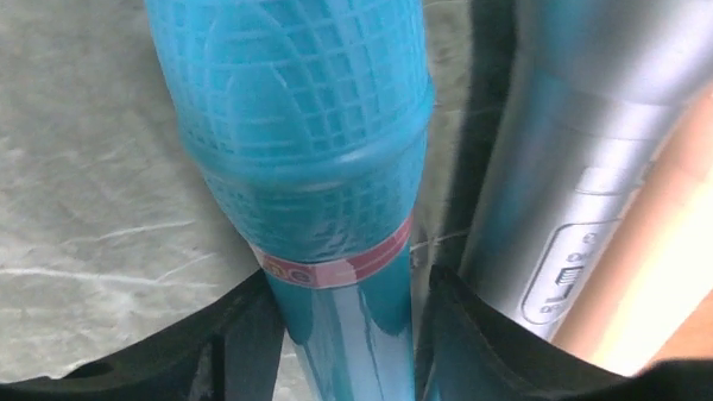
whats the distance to the turquoise plastic microphone from the gripper fingers
Report lengths in mm. Tell me briefly. -> approx 94 millimetres
